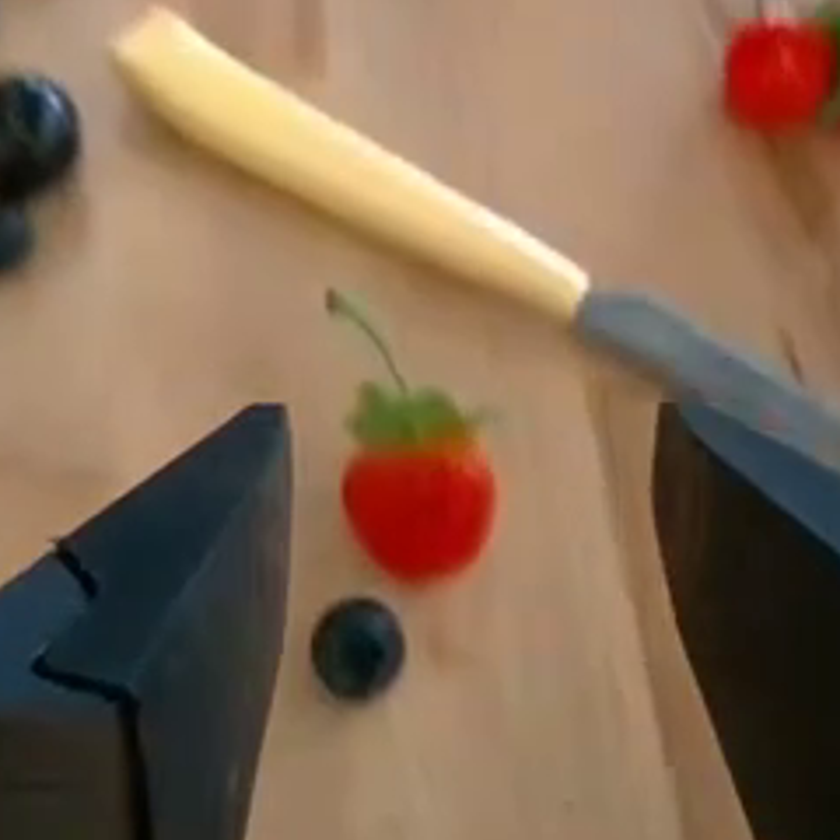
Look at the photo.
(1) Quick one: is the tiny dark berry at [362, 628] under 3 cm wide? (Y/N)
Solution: Y
